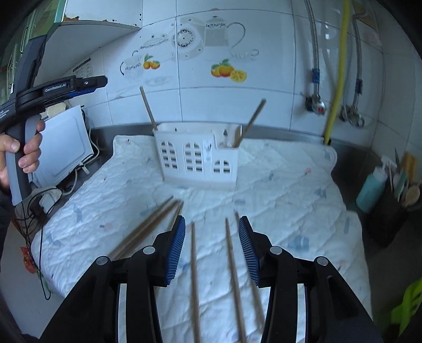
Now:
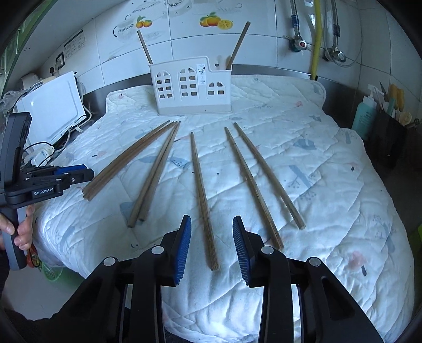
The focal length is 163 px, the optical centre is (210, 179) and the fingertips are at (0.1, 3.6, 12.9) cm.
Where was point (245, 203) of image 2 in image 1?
[228, 313]
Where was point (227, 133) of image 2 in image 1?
[227, 229]
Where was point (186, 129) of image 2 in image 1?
[189, 214]
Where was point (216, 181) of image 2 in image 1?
[208, 290]
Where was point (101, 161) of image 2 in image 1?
[108, 236]
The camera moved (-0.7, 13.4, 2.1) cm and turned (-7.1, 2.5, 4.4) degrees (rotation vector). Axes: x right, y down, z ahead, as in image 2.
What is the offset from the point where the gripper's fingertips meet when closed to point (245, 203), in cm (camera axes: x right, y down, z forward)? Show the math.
In image 1: (228, 313)
Lens distortion: too large to triangulate
Depth ≈ 16.8 cm
Right of the camera ≈ 3.8 cm
Down from the camera ≈ 2.6 cm
Offset = (right, down, depth) - fingertips = (3.8, 2.6, 16.8) - (0.1, 3.6, 12.9) = (3.7, -1.0, 3.9) cm
Between the fingers? no
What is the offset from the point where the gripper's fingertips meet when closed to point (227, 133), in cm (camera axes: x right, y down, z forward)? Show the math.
In image 1: (227, 229)
Lens distortion: small
Without the rotation = (227, 229) rotated by (7.1, -2.5, -4.4) degrees = (222, 206)
Parallax in y = 206 - 133 = 73 px
Pixels from centre = 206 - 179 = 27 px
Depth = (focal length * move down - pixels from centre * move ahead) / parallax = (163 * 13.4 - 27 * 2.1) / 73 = (2184.2 - 56.7) / 73 = 2127.5 / 73 = 29.1 cm
Right of the camera ≈ 3.2 cm
Down from the camera ≈ -8.4 cm
Offset = (right, down, depth) - fingertips = (3.2, -8.4, 29.1) - (0.1, 3.6, 12.9) = (3.1, -12.0, 16.2) cm
Between the fingers? no
